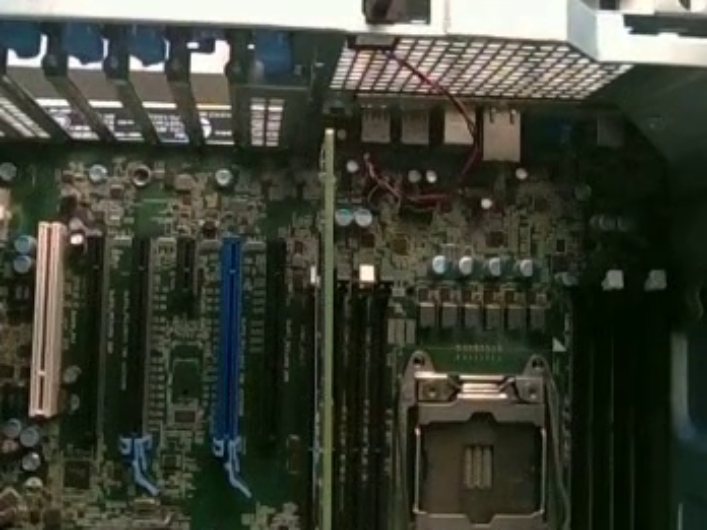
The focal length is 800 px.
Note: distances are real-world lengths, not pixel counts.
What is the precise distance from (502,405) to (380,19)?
0.206 metres

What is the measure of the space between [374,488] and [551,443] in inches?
3.35

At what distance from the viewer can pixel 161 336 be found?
1.195ft

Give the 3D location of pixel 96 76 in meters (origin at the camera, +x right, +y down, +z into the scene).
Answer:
(-0.087, -0.064, 0.265)

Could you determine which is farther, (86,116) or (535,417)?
(535,417)

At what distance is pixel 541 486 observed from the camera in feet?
1.244

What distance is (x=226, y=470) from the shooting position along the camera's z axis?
13.93 inches

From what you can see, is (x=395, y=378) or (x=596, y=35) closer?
(x=596, y=35)

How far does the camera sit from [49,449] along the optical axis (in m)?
0.355

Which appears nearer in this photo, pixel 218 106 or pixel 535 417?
pixel 218 106

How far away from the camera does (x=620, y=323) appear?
1.276ft

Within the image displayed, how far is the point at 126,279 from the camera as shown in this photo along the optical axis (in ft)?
1.193

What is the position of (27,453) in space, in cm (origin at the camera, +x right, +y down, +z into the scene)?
(-14.8, 8.6, 35.3)

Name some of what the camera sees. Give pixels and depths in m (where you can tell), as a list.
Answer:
- CPU socket [472,457]: 0.376 m
- ram [328,346]

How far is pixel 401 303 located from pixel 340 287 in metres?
0.032

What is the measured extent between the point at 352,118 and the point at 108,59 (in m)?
0.136

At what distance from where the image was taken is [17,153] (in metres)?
0.361

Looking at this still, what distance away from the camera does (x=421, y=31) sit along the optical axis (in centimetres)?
23.3
